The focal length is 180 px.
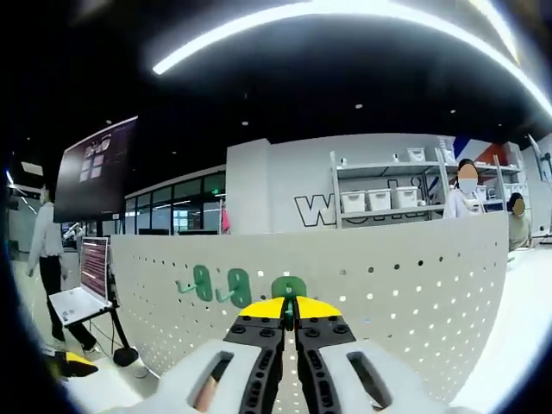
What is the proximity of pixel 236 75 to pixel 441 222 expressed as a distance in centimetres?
219.8

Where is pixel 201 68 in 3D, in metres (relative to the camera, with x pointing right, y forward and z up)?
(-0.906, 1.326, 1.532)

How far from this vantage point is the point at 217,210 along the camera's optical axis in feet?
11.426

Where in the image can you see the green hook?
(289, 287)

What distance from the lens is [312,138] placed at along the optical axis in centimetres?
280.3

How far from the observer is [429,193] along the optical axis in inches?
86.87

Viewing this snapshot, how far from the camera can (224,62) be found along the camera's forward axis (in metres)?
1.326

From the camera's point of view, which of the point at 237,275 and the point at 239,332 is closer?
the point at 239,332

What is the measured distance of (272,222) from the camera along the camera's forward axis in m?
2.742

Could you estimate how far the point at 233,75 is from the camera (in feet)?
5.046

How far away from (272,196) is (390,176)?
1848mm

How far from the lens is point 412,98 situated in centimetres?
168.9

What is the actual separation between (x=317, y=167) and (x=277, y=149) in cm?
76.1

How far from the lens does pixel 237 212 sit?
2709 mm

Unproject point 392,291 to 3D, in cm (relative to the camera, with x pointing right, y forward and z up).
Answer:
(9.8, 13.7, -7.4)

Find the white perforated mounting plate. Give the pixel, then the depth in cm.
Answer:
[388, 285], 13.9 cm

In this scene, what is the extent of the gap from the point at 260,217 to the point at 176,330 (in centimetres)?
243.8

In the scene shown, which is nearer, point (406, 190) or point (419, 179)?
point (406, 190)

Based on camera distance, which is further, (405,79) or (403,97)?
(403,97)
